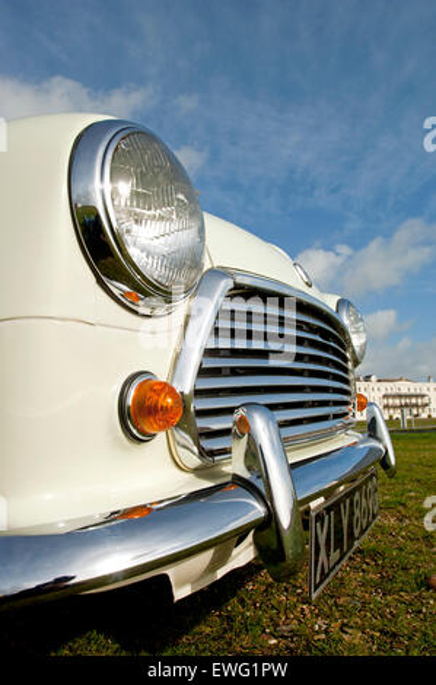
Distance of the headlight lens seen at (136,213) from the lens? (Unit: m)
0.620 m

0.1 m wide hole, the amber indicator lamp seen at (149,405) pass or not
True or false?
true

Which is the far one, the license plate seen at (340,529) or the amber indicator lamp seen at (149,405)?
the license plate

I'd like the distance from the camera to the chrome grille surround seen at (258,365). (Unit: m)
0.827 m

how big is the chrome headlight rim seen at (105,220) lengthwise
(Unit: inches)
8.1 in

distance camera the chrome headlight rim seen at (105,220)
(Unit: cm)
60.2 cm

